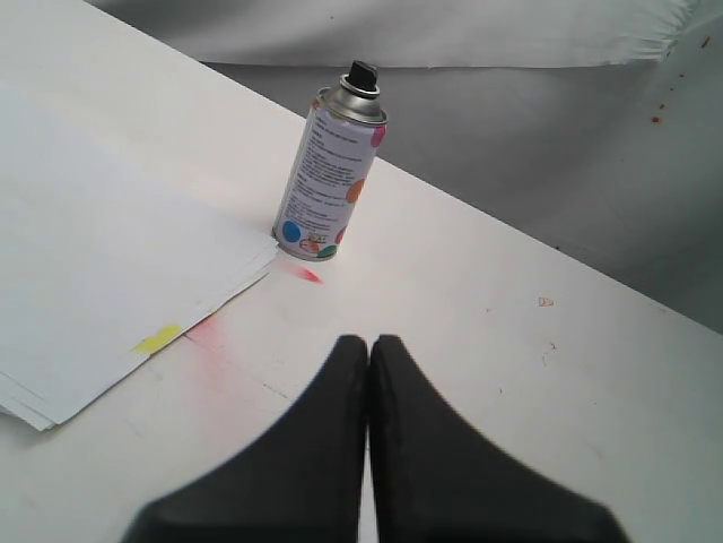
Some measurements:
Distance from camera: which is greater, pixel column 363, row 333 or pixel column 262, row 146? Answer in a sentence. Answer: I'd go with pixel column 262, row 146.
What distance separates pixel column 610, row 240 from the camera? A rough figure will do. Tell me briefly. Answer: Somewhere near 98 centimetres.
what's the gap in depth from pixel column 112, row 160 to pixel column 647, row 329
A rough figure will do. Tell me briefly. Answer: Something like 9 centimetres.
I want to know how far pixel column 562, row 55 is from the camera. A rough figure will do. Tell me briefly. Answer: Looks like 85 centimetres.
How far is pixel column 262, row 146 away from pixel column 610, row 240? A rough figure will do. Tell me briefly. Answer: Roughly 66 centimetres.
